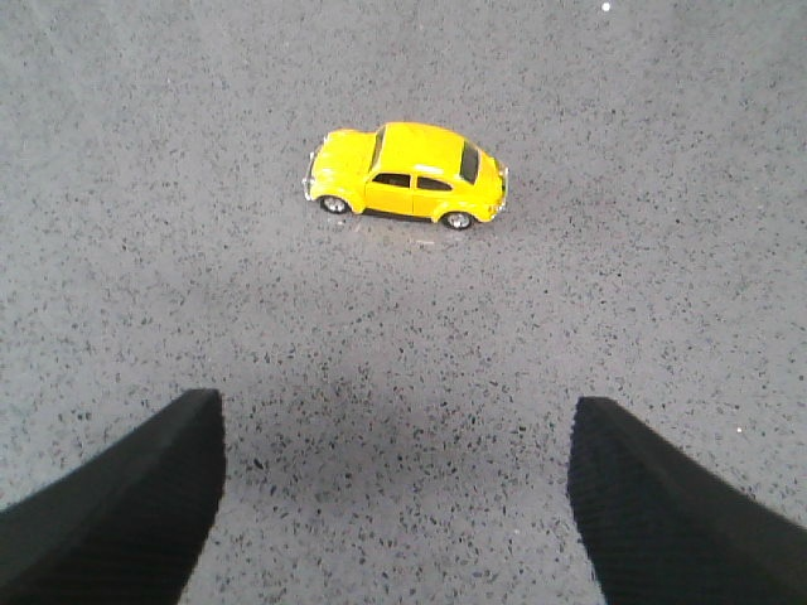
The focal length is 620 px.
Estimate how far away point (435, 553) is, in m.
0.257
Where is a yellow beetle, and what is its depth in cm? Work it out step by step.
Pixel: (410, 169)
Edge pixels: (310, 159), (507, 185)
Size in pixels = √((507 - 310)² + (185 - 159)²) = 199 px
Real size ≈ 11.0 cm
Depth = focal length · real size / size in pixels = 620 · 11.0 / 199 = 34.3 cm
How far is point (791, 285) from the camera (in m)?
0.327
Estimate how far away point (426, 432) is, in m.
0.283
